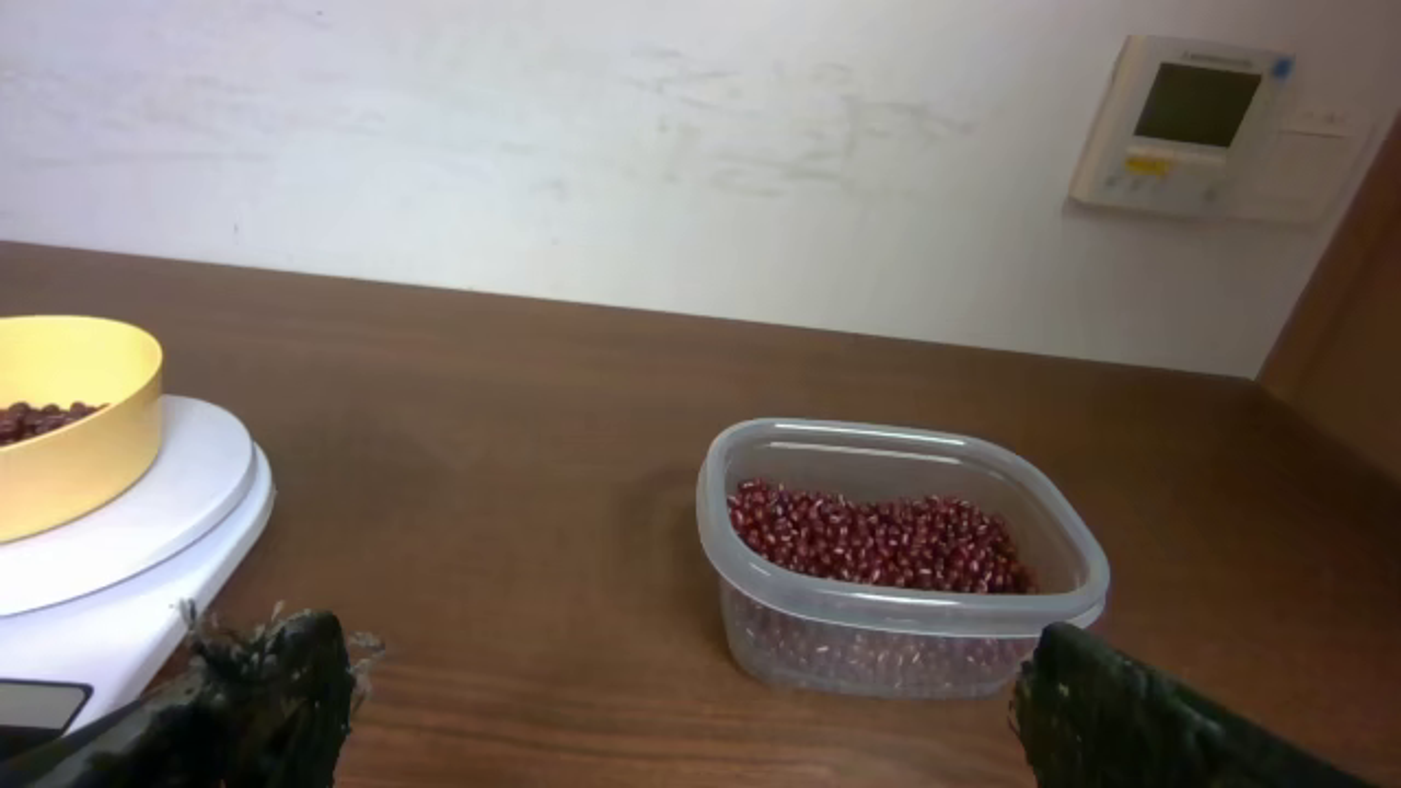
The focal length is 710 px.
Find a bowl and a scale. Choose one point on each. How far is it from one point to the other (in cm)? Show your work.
Bowl: pixel (835, 635), depth ~ 26.4 cm
Scale: pixel (99, 576), depth ~ 26.2 cm
Offset across the image ~ 27.4 cm
Depth offset = 26.4 - 26.2 = 0.2 cm
Straight-line distance = sqrt(offset across the image**2 + depth offset**2) = sqrt(27.4**2 + 0.2**2) = 27.4 cm
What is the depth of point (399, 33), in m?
0.52
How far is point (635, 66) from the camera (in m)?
0.53
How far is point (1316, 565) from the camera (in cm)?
42.1
